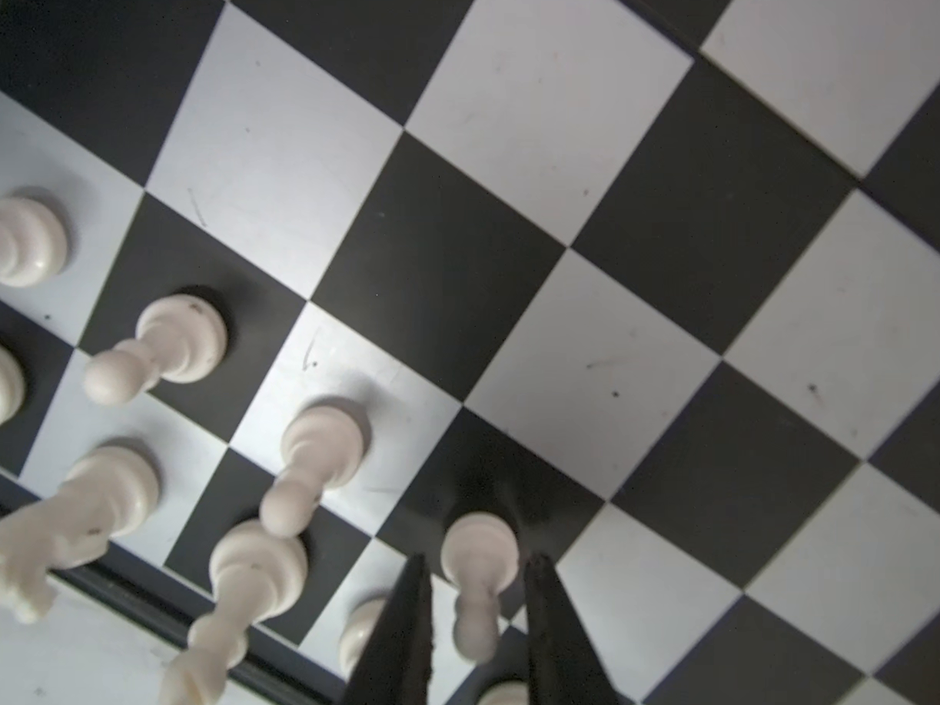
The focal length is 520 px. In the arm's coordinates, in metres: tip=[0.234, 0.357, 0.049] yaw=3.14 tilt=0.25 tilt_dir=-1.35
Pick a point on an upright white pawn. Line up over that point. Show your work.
Upright white pawn: at (478, 547)
Going straight down, the gripper lands at: (466, 583)
Error right in the picture ≈ 0.002 m
Error up in the picture ≈ 0.001 m
Picture right, in the arm's axes = (cos(yaw), sin(yaw)) = (cos(3.14), sin(3.14)) = (-1.000, 0.002)
Picture up, in the arm's axes = (-sin(yaw), cos(yaw)) = (-0.002, -1.000)
Move = error right × picture right + error up × picture up = 0.002 × (-1.000, 0.002) + 0.001 × (-0.002, -1.000) = (-0.002, -0.001) m
Goal = tip + move = (0.234, 0.357) + (-0.002, -0.001) = (0.232, 0.356) m
Distance to move = √((-0.002)² + (-0.001)²) = 0.002 m
Lined up to begin with (within 0.02 m)? 0.002 < 0.02, so yes
